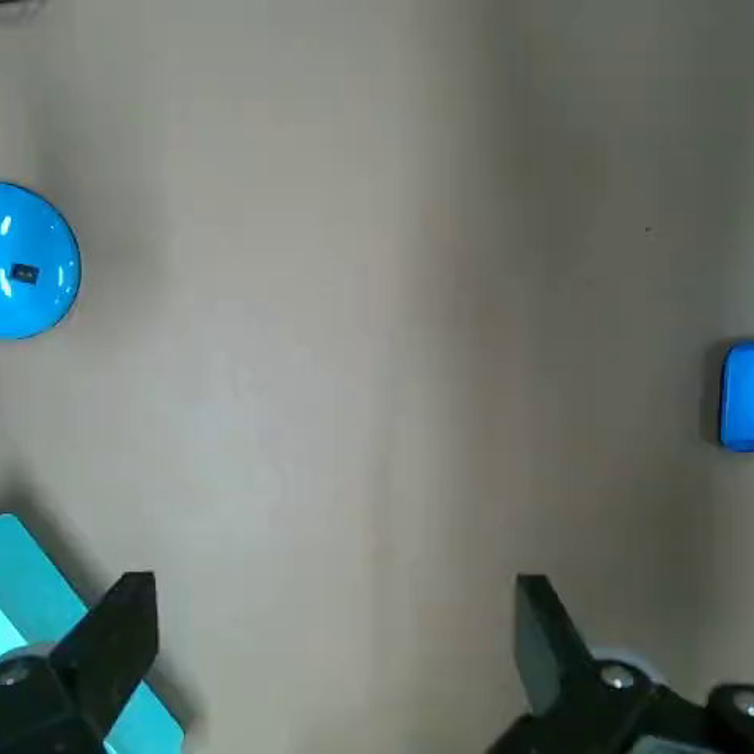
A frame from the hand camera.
Prompt: Where does the screw @ x=748, y=702 sit laterally compared with the fingertips? (Unit: inches)
Response: 2.5 to the right

